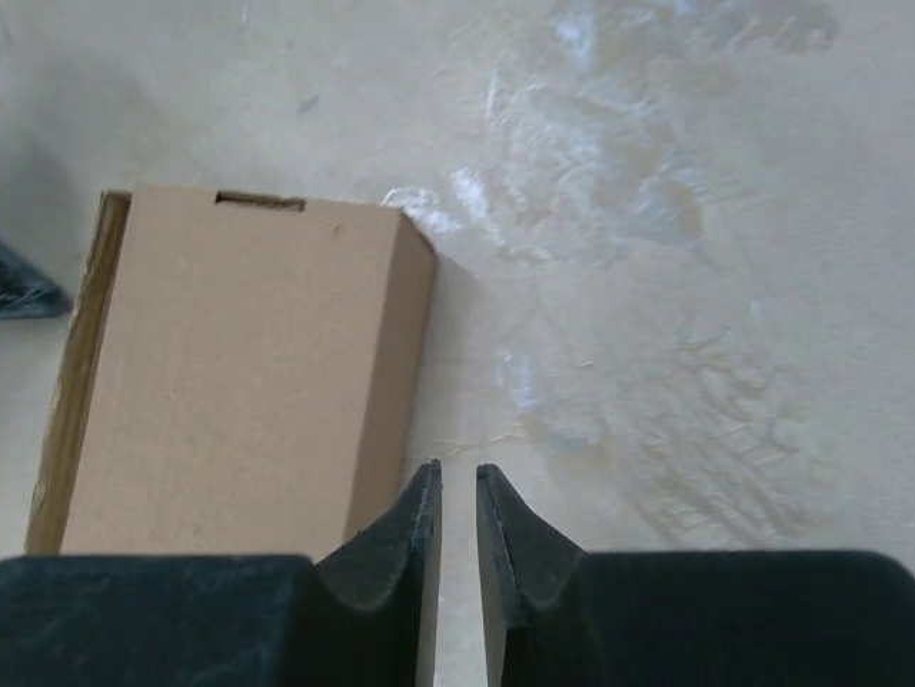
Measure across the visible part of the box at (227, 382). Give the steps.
Real size ≈ 11.2 cm
Endpoints: (65, 356), (409, 413)
Size in the image = √((409 − 65)² + (413 − 356)²) = 349 px
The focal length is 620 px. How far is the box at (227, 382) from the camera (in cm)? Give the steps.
Distance = focal length × real size ÷ size in the image = 620 × 11.2 ÷ 349 = 19.9 cm
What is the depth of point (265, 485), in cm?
17.8
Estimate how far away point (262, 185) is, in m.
0.249
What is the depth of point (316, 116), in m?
0.248
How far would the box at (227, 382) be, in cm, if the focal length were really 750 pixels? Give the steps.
Distance = focal length × real size ÷ size in the image = 750 × 11.2 ÷ 349 = 24.1 cm
